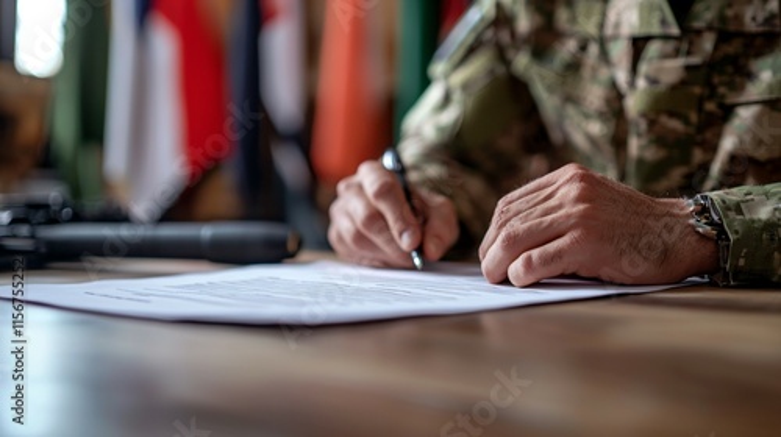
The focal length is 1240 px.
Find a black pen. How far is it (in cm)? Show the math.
Location: (400, 174)
Endpoints: (391, 147), (422, 269)
Size in the image = √((422 - 391)² + (269 - 147)²) = 126 px
Real size ≈ 10.5 cm
Distance from the camera = focal length × real size / size in the image = 1240 × 10.5 / 126 = 103.3 cm
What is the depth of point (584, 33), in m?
1.21
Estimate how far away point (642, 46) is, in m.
1.15
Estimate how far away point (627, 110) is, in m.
1.17
